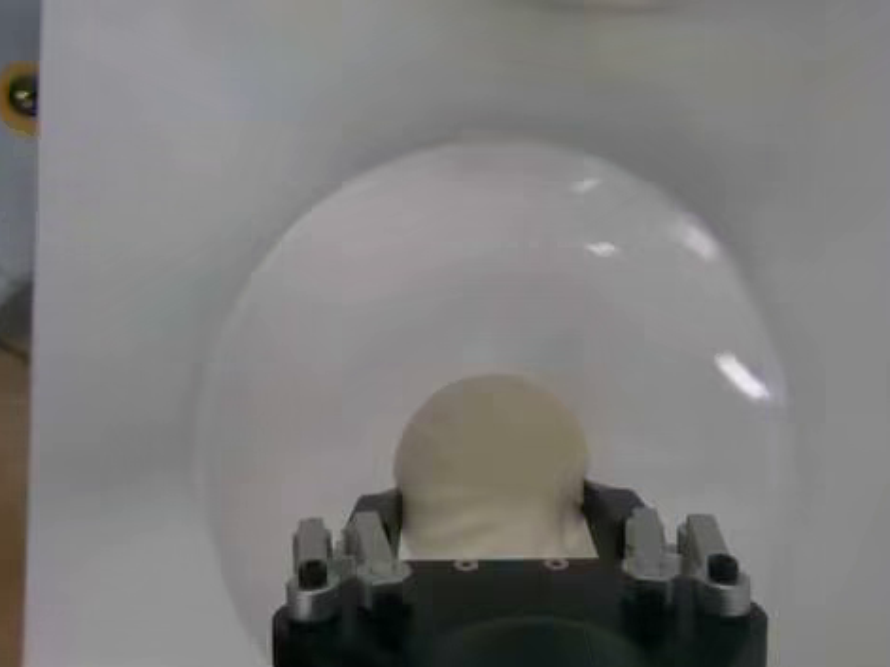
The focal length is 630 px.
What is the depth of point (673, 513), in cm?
35.3
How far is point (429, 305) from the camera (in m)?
0.324
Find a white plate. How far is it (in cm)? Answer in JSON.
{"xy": [333, 341], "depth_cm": 31.1}
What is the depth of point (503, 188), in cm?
31.7
